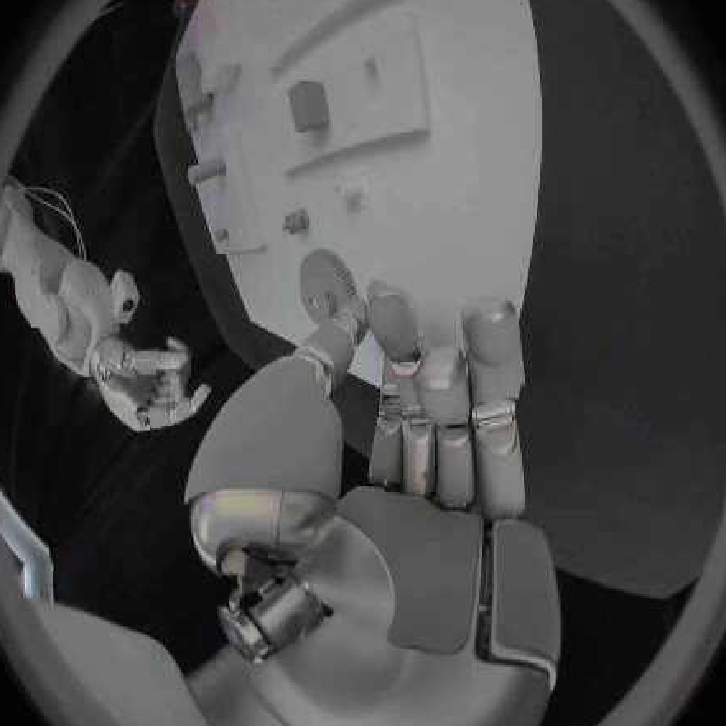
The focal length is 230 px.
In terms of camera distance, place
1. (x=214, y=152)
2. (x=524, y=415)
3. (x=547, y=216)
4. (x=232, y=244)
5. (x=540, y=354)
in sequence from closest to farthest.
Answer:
(x=547, y=216)
(x=540, y=354)
(x=524, y=415)
(x=214, y=152)
(x=232, y=244)

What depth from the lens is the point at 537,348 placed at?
109mm

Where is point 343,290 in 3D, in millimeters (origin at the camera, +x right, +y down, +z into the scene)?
(-14, -42, 160)

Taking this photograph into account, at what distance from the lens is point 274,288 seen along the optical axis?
25.7 centimetres

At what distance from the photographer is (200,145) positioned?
0.636 feet

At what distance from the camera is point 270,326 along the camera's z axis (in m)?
0.320

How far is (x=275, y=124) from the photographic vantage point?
0.124 metres

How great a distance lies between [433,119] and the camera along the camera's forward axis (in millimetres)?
78

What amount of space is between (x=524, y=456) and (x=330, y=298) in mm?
190

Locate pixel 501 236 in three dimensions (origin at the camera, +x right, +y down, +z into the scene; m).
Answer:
(0.069, -0.050, 0.092)

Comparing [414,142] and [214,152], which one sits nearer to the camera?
[414,142]

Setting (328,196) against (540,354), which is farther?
(328,196)

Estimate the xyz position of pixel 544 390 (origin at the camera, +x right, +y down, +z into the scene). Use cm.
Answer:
(11.8, 1.5, 11.7)

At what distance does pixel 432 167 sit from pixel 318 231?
0.098 m

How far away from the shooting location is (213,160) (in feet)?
0.515

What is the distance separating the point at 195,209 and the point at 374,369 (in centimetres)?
43.3

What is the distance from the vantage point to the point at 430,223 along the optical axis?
4.31 inches

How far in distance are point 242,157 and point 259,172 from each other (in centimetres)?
2.6

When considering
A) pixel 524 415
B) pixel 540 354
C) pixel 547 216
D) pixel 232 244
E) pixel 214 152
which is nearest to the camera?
pixel 547 216

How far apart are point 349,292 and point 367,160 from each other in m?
0.075

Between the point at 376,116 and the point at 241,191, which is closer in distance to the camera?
the point at 376,116

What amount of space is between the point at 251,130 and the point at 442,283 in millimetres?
190

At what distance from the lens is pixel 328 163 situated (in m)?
0.124
